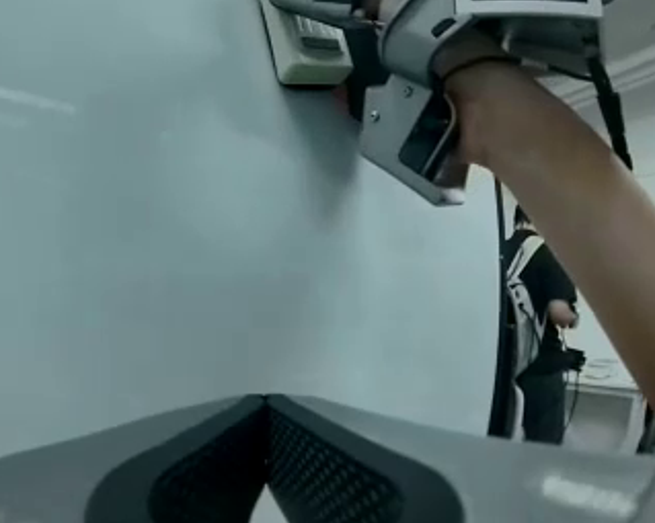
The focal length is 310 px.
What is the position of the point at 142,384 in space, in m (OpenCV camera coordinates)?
(-0.081, 0.059, 0.121)

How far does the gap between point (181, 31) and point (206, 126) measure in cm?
6.4

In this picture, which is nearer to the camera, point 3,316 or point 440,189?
point 3,316

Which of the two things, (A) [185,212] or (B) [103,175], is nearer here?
(B) [103,175]

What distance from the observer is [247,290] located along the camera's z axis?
158 millimetres

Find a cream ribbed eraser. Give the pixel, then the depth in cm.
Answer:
(302, 25), 17.8 cm

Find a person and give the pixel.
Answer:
[547, 312]

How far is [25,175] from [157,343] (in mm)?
98

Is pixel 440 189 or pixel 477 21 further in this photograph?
pixel 440 189

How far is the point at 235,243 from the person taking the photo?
154 millimetres

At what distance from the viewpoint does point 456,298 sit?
0.964ft

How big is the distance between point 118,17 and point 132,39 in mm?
18

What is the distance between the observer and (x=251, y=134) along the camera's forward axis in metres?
0.164

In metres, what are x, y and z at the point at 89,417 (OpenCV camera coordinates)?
(-0.100, 0.073, 0.104)

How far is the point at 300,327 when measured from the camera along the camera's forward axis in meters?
0.178

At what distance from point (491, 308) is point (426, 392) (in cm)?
14.5

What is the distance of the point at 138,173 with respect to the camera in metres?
0.123

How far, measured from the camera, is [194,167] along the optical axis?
14.1cm

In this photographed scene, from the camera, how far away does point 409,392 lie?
0.794ft
